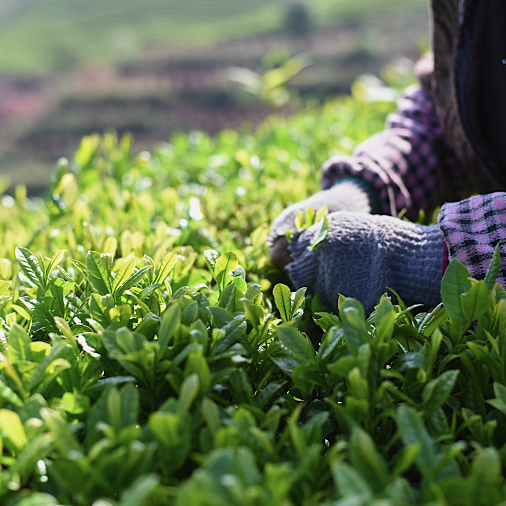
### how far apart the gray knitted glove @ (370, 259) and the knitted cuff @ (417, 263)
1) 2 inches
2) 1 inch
1

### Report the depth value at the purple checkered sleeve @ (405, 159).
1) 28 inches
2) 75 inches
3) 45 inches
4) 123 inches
3

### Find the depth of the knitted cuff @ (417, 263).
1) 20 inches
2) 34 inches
2

